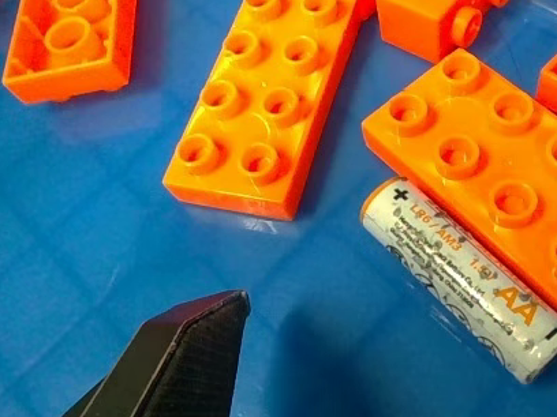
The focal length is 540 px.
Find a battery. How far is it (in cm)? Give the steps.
Location: (467, 280)
Edges: (379, 188), (551, 359)
Span in pixels = sqrt((551 - 379)^2 + (359 - 188)^2) = 243 px
Physical span ≈ 4.7 cm
Depth = focal length * physical span / span in pixels = 540 * 4.7 / 243 = 10.4 cm
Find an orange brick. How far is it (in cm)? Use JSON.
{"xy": [522, 196], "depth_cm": 10.9}
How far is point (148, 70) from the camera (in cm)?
14.8
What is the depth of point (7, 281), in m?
0.126
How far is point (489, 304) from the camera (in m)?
0.099
